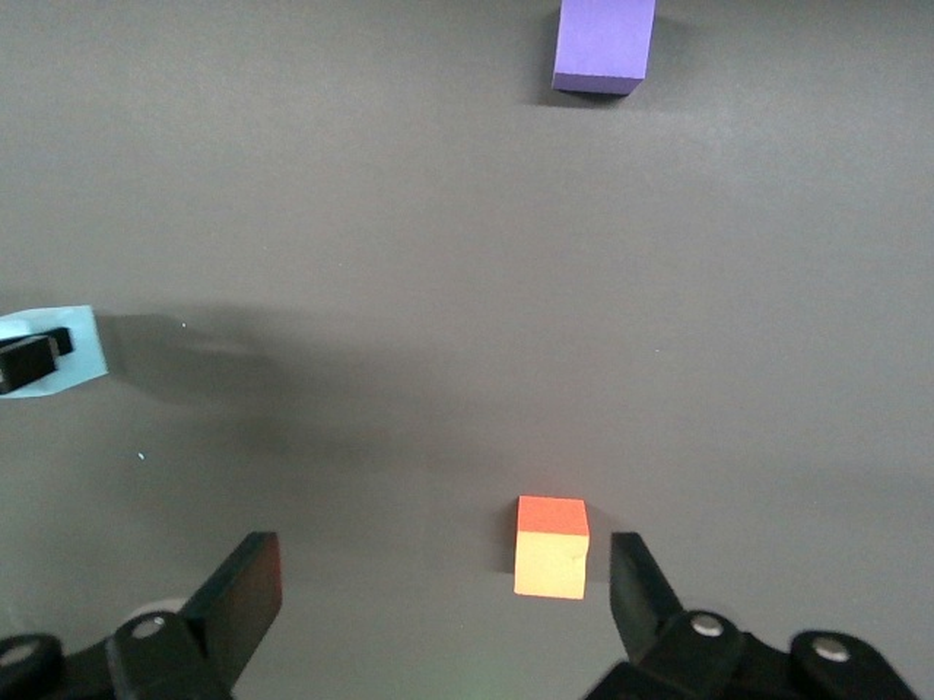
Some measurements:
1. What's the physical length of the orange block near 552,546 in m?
0.084 m
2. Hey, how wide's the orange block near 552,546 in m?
0.060 m
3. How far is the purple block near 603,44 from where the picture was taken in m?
0.373 m
